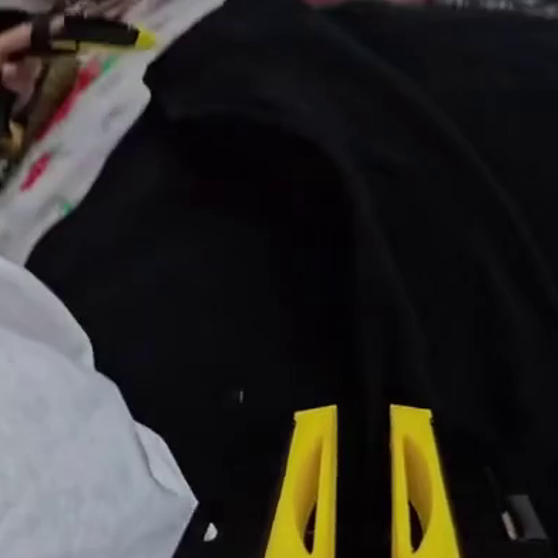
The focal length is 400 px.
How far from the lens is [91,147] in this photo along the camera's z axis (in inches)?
23.67

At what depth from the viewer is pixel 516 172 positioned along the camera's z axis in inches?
8.95

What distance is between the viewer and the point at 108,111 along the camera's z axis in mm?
634

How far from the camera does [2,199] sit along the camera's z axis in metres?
0.769

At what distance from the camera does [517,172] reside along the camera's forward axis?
227mm
